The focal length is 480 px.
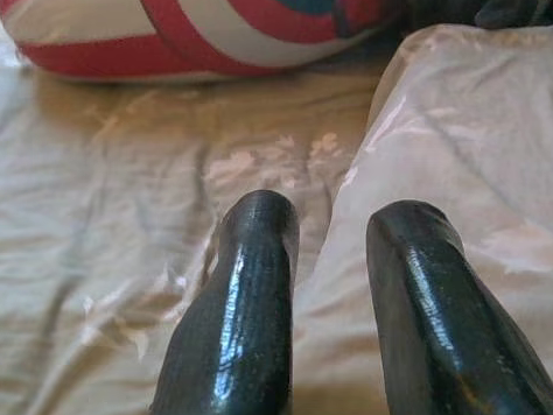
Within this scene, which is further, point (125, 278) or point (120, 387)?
point (125, 278)

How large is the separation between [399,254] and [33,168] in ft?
2.06

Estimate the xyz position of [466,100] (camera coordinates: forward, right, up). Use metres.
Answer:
(0.489, 0.202, 0.114)

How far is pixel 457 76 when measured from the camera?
1.722 ft

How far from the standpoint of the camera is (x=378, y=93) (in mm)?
608

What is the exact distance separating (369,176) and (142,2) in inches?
15.80

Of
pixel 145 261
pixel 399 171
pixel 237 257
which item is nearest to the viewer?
pixel 237 257

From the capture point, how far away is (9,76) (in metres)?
0.79

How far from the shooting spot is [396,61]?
614mm

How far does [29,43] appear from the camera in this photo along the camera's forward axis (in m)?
0.68

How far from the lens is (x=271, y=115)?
66.4cm

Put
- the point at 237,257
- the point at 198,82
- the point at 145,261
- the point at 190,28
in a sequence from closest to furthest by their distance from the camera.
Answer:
the point at 237,257 → the point at 145,261 → the point at 190,28 → the point at 198,82

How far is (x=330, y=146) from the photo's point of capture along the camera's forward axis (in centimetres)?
61.5

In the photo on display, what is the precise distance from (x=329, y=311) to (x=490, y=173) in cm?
19.7

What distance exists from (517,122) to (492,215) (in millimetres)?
146

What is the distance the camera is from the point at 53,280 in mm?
465

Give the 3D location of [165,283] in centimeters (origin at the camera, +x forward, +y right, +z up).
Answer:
(45.5, -10.6, -7.3)

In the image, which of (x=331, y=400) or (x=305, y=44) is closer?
(x=331, y=400)

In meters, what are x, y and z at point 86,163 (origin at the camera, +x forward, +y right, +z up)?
(0.611, -0.244, 0.057)

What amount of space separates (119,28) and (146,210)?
10.85 inches

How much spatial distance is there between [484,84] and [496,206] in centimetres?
20.8

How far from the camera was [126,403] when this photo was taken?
1.230 ft
